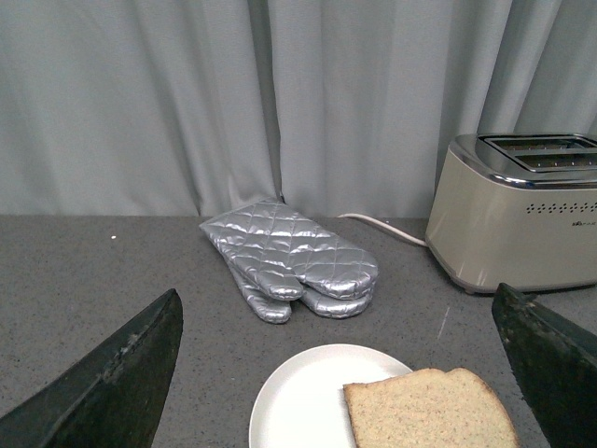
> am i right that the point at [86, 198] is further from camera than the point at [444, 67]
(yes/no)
yes
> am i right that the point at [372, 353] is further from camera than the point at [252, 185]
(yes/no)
no
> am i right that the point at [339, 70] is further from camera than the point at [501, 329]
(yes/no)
yes
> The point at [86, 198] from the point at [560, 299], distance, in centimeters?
76.1
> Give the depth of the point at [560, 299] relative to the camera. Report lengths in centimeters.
50.6
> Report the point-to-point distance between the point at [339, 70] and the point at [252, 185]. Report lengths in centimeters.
23.1
